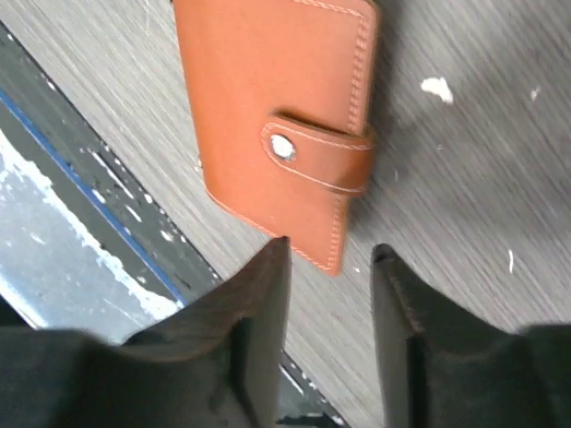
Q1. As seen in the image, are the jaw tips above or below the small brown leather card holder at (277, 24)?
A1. below

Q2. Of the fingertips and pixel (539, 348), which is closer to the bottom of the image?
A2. pixel (539, 348)

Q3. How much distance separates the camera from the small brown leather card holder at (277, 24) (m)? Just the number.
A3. 0.138

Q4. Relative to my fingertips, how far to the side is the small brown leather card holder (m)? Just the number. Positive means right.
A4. -0.014

